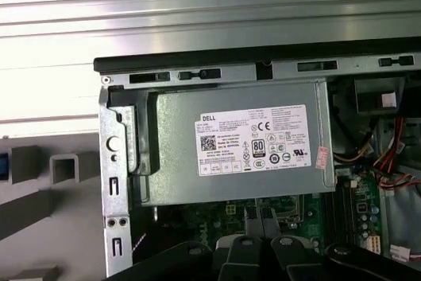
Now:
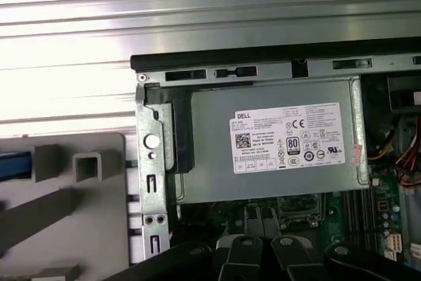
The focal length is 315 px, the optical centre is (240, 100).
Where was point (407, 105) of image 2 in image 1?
[375, 107]
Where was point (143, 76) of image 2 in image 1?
[107, 79]
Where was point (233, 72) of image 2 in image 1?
[196, 75]
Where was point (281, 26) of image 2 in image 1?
[262, 27]
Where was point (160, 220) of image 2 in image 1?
[122, 223]
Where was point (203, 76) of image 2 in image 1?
[167, 79]
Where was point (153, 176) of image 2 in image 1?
[116, 178]
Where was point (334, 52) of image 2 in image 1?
[299, 54]
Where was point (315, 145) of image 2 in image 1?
[281, 147]
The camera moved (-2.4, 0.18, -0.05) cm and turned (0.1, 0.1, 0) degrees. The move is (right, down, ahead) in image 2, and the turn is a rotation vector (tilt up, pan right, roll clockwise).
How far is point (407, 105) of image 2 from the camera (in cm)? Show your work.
Match in image 1: (375, 107)
Lens distortion: small
Without the rotation = (375, 107) rotated by (-0.1, -0.1, 0) degrees = (374, 108)
Shift in x = 374 - 407 = -33 px
Pixels from centre = 374 - 240 = 134 px
Depth = (focal length · move right - pixels from centre · move ahead) / shift = (315 · (-2.4) - 134 · (-0.05)) / (-33) = (-756 - (-6.7)) / (-33) = -749.3 / (-33) = 22.7 cm
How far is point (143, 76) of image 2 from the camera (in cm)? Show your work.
Match in image 1: (107, 79)
Lens distortion: small
Without the rotation = (107, 79) rotated by (-0.1, -0.1, 0) degrees = (106, 80)
Shift in x = 106 - 143 = -37 px
Pixels from centre = 106 - 240 = -134 px
Depth = (focal length · move right - pixels from centre · move ahead) / shift = (315 · (-2.4) - (-134) · (-0.05)) / (-37) = (-756 - 6.7) / (-37) = -762.7 / (-37) = 20.6 cm
